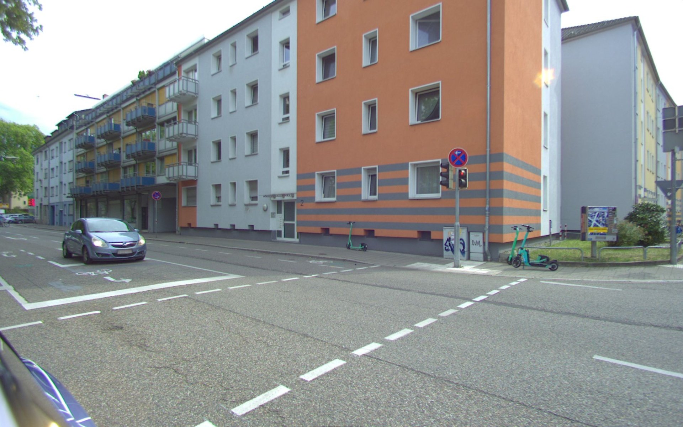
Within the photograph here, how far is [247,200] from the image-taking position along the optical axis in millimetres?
20686

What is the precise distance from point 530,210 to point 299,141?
417 inches

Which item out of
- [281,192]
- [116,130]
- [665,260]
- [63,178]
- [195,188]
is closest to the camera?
[665,260]

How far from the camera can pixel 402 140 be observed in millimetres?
13694

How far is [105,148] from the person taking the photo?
37.7 metres

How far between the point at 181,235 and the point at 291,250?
13.9m

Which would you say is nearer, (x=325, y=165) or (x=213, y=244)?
(x=325, y=165)

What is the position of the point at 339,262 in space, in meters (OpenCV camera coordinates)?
(0.14, 1.74, 12.66)

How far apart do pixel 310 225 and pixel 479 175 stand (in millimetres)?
8159

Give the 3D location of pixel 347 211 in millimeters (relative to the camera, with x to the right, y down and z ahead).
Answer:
(485, -17, 15431)

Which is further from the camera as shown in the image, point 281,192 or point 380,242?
point 281,192

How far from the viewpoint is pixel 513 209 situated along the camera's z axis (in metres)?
12.0

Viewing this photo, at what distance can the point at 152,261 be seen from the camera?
1230 cm

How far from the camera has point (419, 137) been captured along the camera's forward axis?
519 inches

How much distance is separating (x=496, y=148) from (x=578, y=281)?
4.69 m

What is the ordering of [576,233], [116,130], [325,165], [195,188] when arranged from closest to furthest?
[325,165], [576,233], [195,188], [116,130]

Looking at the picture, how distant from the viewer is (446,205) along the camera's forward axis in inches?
493

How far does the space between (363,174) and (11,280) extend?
1150 centimetres

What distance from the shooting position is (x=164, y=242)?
22394mm

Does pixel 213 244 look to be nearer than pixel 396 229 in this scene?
No

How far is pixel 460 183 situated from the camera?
1217cm

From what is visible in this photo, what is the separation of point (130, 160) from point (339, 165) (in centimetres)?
2374

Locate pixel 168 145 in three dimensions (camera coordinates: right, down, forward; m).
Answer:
(-13.13, -5.06, 27.81)
